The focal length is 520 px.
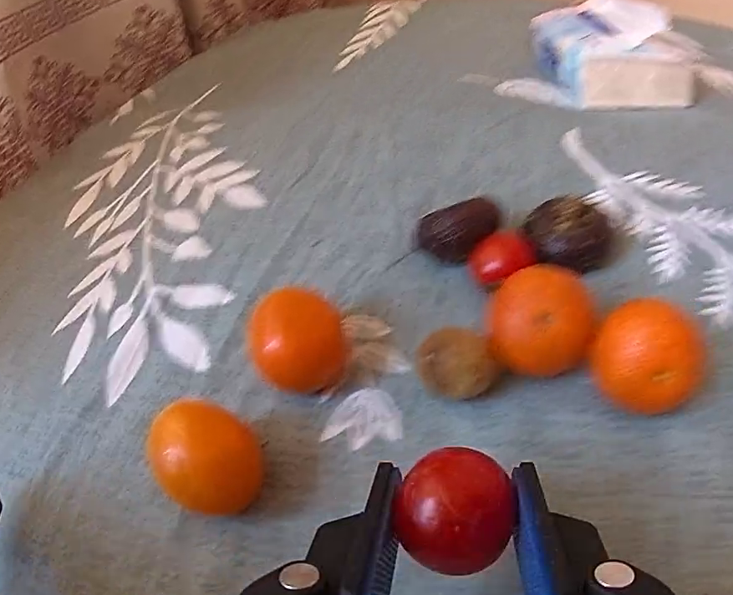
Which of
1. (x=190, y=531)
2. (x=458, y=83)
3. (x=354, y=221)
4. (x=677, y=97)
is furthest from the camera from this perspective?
(x=458, y=83)

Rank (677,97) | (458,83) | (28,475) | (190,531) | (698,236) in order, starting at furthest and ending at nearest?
(458,83) → (677,97) → (698,236) → (28,475) → (190,531)

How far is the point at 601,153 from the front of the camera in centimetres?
27.9

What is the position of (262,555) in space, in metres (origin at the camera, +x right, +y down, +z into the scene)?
(-0.036, 0.080, 0.147)

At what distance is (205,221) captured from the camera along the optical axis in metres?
0.30

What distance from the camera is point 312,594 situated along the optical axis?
0.234 feet

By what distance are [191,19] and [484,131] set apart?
53.9 cm

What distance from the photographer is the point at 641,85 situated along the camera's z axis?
30.6cm

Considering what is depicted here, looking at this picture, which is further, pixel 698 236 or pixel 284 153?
pixel 284 153

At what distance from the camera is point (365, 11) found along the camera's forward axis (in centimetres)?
54.3

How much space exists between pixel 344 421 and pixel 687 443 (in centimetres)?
12.2

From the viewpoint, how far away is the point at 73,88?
21.82 inches

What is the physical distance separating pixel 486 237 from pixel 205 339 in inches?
5.25

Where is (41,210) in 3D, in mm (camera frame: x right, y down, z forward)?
(-281, -80, 373)

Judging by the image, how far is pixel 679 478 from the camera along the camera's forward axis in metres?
0.14

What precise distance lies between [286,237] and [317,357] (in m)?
0.11

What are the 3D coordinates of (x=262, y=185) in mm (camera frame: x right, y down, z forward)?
(-67, -71, 319)

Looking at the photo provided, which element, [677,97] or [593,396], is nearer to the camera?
[593,396]

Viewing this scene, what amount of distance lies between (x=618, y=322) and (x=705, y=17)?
1.11 metres

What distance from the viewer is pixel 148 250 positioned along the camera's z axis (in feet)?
0.98

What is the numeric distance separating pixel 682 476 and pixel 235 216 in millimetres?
267

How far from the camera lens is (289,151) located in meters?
0.35

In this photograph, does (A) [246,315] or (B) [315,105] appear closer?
(A) [246,315]
